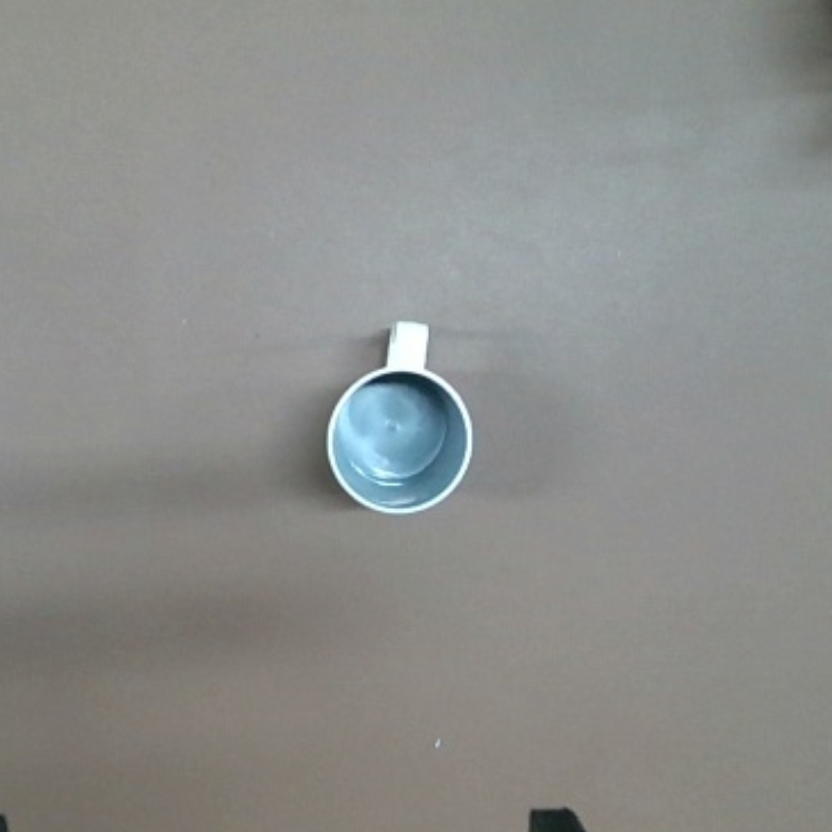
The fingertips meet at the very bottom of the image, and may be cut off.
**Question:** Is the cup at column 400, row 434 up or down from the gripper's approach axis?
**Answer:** up

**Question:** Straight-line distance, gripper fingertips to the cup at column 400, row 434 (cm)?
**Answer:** 43.8

